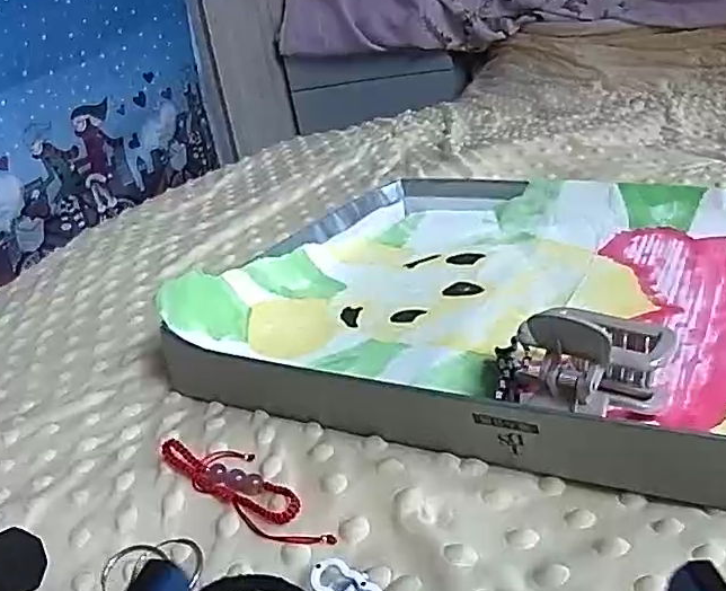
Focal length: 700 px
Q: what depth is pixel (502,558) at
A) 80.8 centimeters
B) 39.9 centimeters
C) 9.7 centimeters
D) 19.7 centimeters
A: D) 19.7 centimeters
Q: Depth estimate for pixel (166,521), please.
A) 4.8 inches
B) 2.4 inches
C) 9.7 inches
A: C) 9.7 inches
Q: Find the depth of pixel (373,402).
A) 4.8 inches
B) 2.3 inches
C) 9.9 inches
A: C) 9.9 inches
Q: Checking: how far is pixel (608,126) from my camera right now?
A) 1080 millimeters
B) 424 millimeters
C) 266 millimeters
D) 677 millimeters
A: D) 677 millimeters
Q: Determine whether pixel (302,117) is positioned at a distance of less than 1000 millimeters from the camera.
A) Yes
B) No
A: B) No
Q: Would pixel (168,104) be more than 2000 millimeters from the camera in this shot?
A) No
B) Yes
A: A) No
